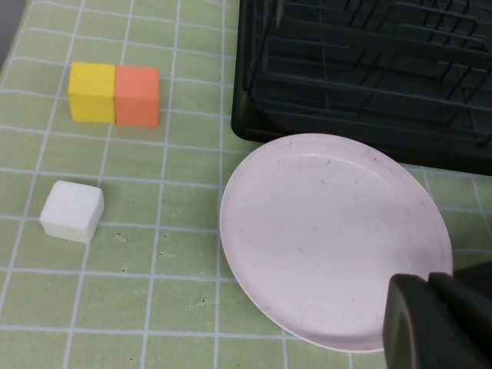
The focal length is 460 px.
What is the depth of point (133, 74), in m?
0.40
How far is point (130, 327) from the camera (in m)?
0.33
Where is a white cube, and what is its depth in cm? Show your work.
Location: (71, 211)
Endpoints: (65, 239), (78, 183)
Size in the image = sqrt((78 - 65)^2 + (239 - 183)^2) = 57 px
Actual size: about 4.3 cm
Depth = focal length * actual size / size in the image = 460 * 4.3 / 57 = 34.7 cm
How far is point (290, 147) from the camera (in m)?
0.42
